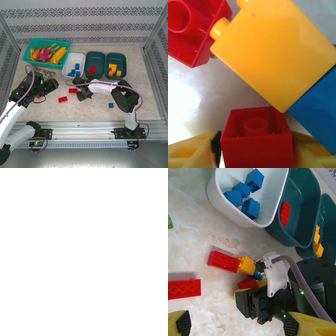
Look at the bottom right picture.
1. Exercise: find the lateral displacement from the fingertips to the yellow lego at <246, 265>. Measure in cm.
It comes to 2.1 cm right.
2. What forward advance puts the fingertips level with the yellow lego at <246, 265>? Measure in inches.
9.5 in ahead.
